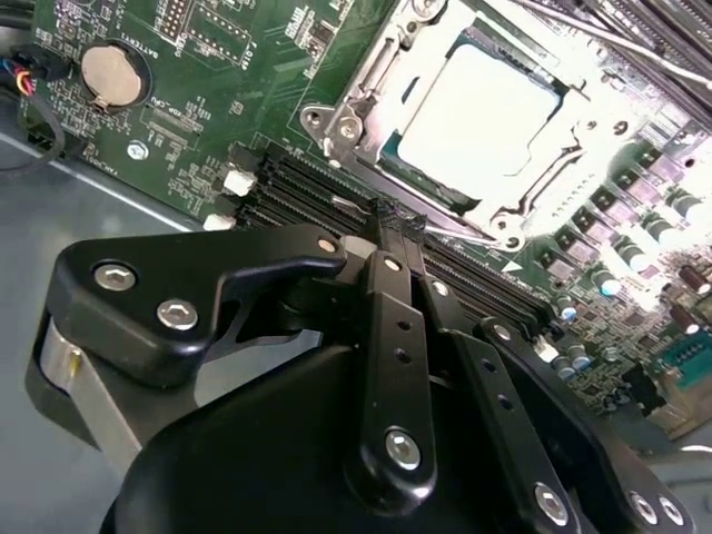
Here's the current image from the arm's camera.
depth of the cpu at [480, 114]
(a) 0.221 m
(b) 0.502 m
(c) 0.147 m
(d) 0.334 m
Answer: (c) 0.147 m
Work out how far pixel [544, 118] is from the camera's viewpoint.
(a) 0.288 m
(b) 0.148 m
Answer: (b) 0.148 m
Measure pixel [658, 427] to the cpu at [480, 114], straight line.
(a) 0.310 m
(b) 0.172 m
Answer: (b) 0.172 m
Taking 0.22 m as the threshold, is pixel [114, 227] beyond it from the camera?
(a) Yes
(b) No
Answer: (b) No
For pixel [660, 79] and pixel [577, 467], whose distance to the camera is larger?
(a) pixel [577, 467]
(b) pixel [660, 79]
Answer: (b) pixel [660, 79]
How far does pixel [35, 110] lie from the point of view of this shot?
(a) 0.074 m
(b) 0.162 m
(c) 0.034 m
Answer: (b) 0.162 m
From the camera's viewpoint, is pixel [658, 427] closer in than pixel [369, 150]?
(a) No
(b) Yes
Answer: (a) No
